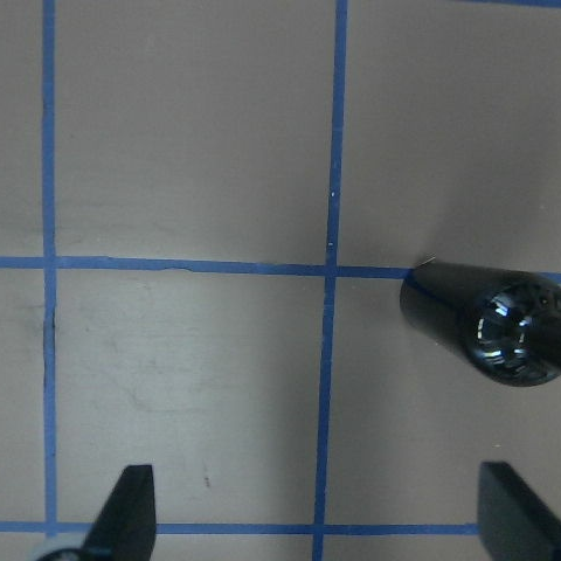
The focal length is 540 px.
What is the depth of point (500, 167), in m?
0.48
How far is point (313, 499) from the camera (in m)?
0.50
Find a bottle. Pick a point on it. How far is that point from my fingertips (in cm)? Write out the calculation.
Where the fingertips would meet: pixel (312, 476), depth ~ 16.0 cm
Bottle: pixel (507, 320), depth ~ 31.9 cm
Ahead = object depth - fingertip depth = 31.9 - 16.0 = 15.9 cm
Right of the fingertips ~ 12.7 cm
Down from the fingertips ~ -3.4 cm
Straight-line distance = sqrt(ahead**2 + right**2 + down**2) = sqrt(15.9**2 + 12.7**2 + (-3.4)**2) = 20.6 cm
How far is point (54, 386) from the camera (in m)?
0.47
